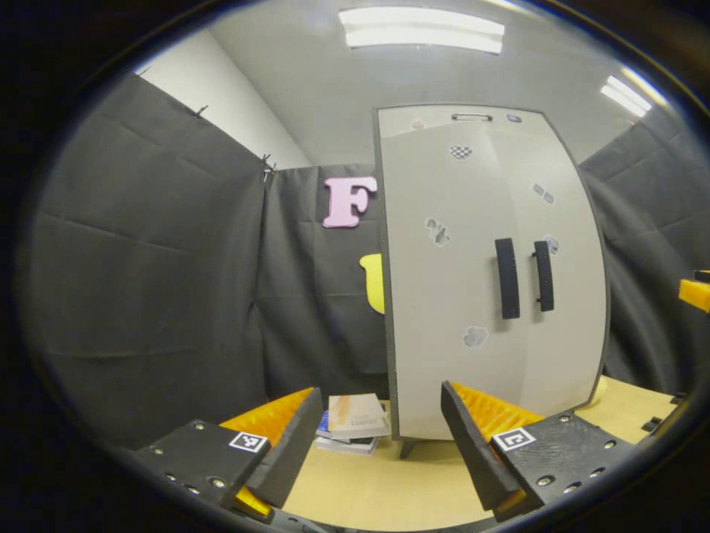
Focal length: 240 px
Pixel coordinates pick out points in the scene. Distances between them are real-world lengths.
[request] How far do you reckon the point at (x=235, y=224) is from the point at (x=291, y=381)? Tell me briefly.
[reply] Roughly 38.9 inches.
[request] distance from camera to the point at (x=181, y=309)? Tell me briefly.
[reply] Depth: 28.4 inches.
[request] Guess how far the point at (x=276, y=374) is from the lens. Answer in a sentence.
[reply] The camera is 44.2 inches from the point at (x=276, y=374).
[request] Would the point at (x=209, y=135) be more than 20 inches from the camera in this shot? Answer yes or no.
[reply] Yes
[request] How far away does the point at (x=291, y=381) sit from the point where this was shot? Answer in a sentence.
[reply] It's 44.2 inches away.
[request] The point at (x=208, y=134) to the point at (x=276, y=374), how far? Tell me briefly.
[reply] Estimated: 58.8 inches.
